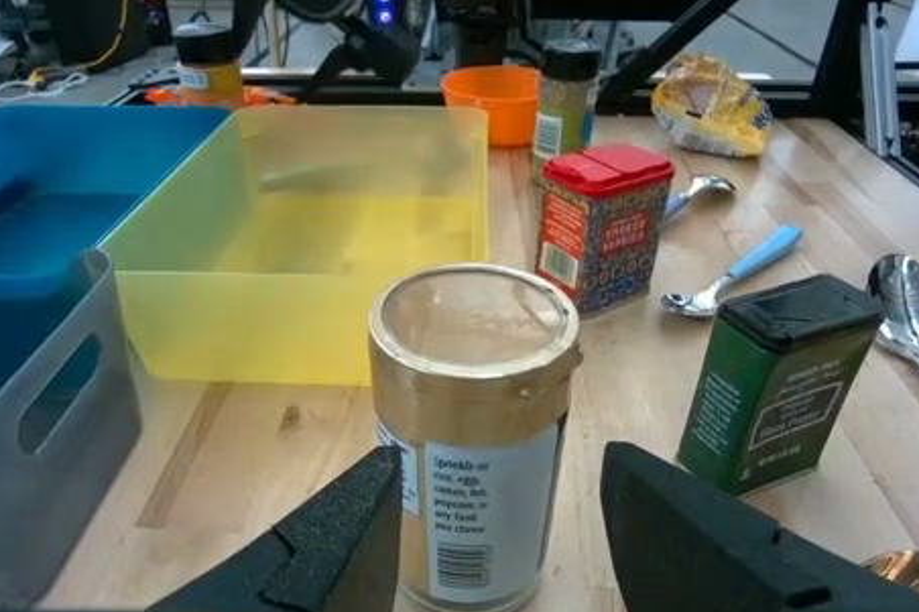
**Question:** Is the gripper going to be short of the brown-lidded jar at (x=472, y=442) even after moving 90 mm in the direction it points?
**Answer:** no

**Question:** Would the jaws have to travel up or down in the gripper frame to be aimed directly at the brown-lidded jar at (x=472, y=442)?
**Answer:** down

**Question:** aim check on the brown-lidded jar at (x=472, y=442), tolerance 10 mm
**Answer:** no

